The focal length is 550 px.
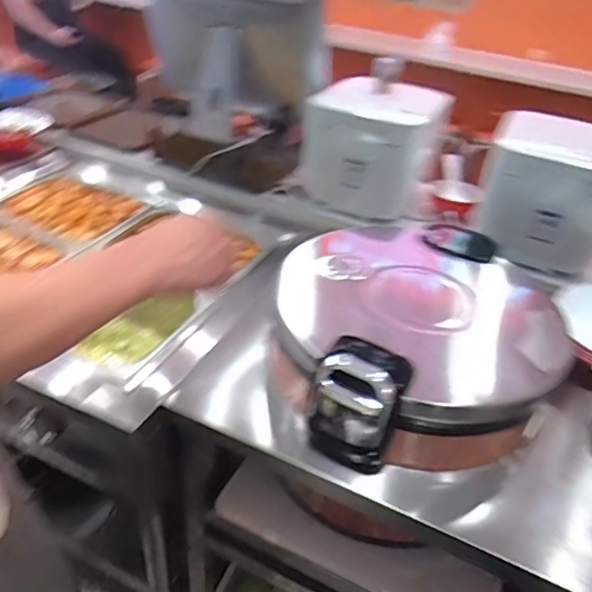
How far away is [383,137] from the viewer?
1.248 m

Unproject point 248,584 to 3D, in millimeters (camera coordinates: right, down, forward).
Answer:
(-103, 627, 1195)

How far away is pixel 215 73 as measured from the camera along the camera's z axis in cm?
128.8

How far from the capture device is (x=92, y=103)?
5.250 feet

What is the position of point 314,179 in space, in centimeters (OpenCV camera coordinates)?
(4.7, -28.7, 135.3)

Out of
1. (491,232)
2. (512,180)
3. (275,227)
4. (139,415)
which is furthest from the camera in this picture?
(275,227)

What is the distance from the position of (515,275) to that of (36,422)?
3.275ft

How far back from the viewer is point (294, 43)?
4.392 ft

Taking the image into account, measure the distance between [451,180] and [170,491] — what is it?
0.996 m

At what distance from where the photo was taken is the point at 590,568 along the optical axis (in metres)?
0.667

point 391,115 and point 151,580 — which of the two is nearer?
point 151,580

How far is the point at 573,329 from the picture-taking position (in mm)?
988

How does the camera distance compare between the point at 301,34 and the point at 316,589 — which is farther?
the point at 301,34

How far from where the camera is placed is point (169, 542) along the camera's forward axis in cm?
110.7

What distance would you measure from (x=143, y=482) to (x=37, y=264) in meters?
0.510

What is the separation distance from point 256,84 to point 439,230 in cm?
75.3

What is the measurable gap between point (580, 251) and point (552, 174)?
209 mm

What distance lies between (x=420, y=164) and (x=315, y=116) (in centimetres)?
29.9

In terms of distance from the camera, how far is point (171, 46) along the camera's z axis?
1355mm

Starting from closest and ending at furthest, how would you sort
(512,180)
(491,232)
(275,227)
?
(512,180)
(491,232)
(275,227)

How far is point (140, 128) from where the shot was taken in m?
1.654

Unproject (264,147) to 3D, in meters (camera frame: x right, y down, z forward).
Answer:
(-0.095, -0.449, 1.660)

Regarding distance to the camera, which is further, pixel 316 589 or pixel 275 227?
pixel 275 227
